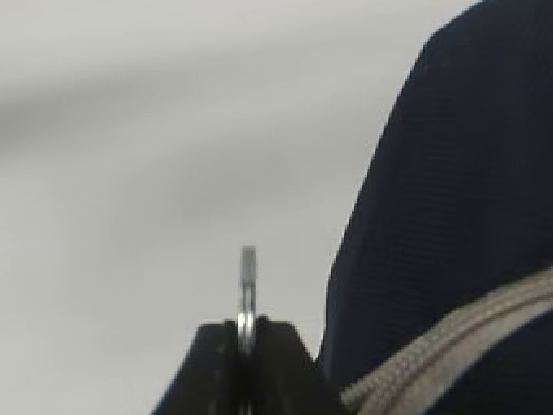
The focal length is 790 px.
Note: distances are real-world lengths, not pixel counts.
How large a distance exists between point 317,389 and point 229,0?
556mm

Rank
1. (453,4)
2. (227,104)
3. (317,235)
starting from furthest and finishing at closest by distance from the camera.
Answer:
(453,4), (227,104), (317,235)

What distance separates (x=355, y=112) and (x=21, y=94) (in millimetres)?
213

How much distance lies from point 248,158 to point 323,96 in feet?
0.273

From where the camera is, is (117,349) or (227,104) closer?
(117,349)

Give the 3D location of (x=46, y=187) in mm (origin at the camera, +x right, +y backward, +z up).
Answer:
(-127, -436, 11)

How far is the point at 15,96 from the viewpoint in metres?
0.503

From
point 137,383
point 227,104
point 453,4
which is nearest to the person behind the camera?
point 137,383

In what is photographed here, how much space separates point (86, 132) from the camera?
474 mm

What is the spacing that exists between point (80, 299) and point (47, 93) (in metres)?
0.184

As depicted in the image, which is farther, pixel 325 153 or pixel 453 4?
pixel 453 4

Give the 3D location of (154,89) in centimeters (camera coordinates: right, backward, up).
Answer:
(-7.9, -51.2, 7.6)

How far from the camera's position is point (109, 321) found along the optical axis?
36.4cm

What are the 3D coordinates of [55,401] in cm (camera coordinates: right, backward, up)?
(-9.2, -33.1, -8.1)

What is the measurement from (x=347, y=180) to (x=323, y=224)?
1.60 inches

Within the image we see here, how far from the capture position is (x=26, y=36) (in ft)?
1.842

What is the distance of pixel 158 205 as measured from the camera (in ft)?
1.396

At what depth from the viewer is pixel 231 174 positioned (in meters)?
0.447

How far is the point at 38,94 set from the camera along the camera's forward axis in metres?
0.505

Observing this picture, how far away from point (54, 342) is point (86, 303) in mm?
25

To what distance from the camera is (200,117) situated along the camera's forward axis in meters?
0.489

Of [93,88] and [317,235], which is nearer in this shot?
[317,235]

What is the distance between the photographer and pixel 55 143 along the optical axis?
0.465 m
